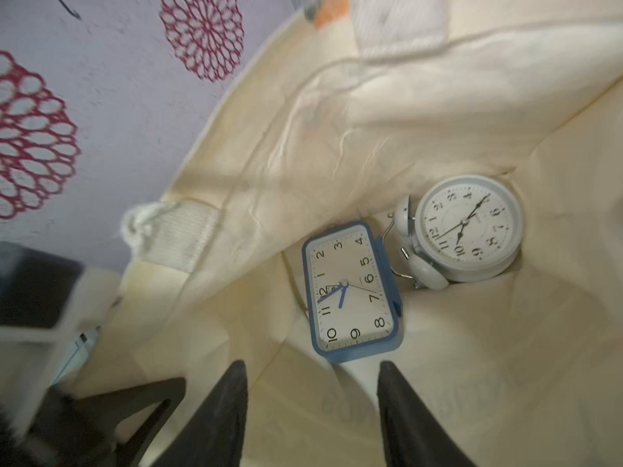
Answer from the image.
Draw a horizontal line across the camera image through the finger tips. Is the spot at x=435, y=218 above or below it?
The spot at x=435, y=218 appears above the finger tips in the camera image.

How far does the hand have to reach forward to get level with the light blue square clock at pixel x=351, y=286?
Around 19.1 centimeters to go.

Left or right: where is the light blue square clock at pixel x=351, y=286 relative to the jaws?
Right, I think.

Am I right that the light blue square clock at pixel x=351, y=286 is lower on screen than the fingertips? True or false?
False.

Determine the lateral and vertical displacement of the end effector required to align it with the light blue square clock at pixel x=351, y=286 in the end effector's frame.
Move the gripper 4.4 centimeters right and 10.9 centimeters down.

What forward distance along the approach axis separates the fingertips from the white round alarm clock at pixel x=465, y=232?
Approx. 19.9 centimeters.

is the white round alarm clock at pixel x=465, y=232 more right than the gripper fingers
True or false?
True.

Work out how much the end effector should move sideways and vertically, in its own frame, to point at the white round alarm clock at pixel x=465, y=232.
The sideways and vertical offset from the gripper's axis to the white round alarm clock at pixel x=465, y=232 is 16.8 centimeters right and 4.5 centimeters down.

